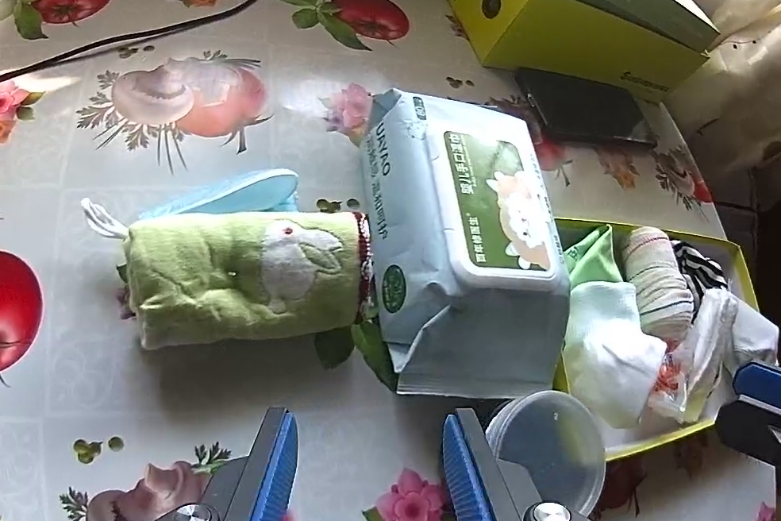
<question>How wide do my fingers need to spread to hold the green cloth seen at (x=203, y=276)?
A) 2.8 centimetres B) 5.7 centimetres</question>
<answer>B</answer>
<question>What depth does the camera see the white cloth seen at (x=613, y=359) at?
A) 66.6 centimetres B) 40.6 centimetres C) 15.1 centimetres D) 24.8 centimetres</question>
<answer>D</answer>
<question>how far the white cloth seen at (x=613, y=359) from the shallow yellow-green box seen at (x=517, y=21)
A) 14.0 centimetres B) 26.8 centimetres</question>
<answer>B</answer>
